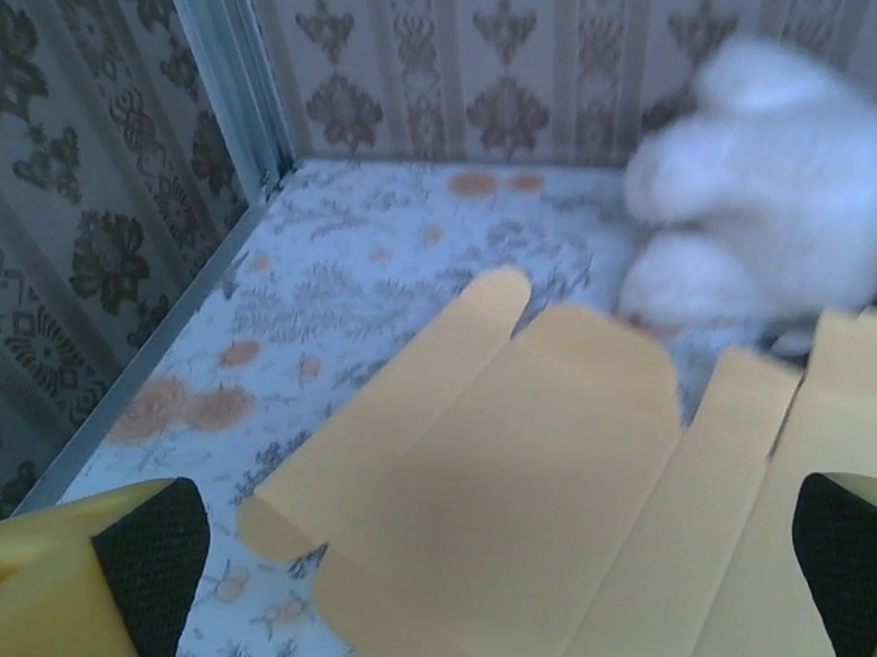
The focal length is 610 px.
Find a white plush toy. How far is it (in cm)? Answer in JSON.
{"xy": [774, 195], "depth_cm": 28.0}
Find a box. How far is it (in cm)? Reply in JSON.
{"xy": [512, 496], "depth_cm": 27.2}
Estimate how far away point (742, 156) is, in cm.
27.9
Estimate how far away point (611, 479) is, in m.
0.277
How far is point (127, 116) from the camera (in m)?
0.402
